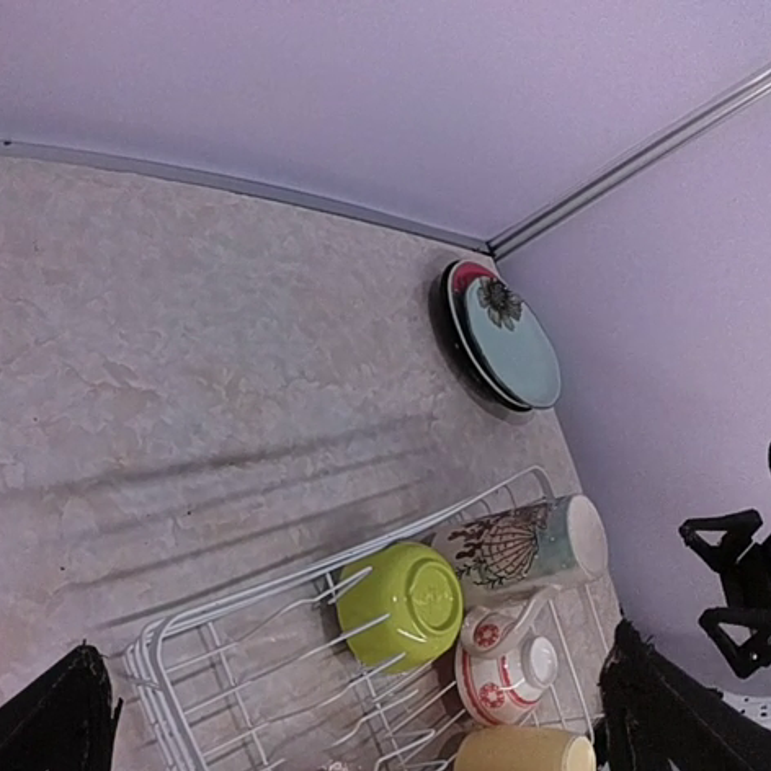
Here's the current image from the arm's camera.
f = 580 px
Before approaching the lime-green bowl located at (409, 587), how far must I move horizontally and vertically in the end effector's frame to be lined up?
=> right: 1.8 inches, then down: 8.6 inches
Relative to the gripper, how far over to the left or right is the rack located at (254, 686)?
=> left: 2.6 inches
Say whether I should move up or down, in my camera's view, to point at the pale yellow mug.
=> down
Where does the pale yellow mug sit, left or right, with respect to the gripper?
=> right
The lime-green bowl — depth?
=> 16.0 inches
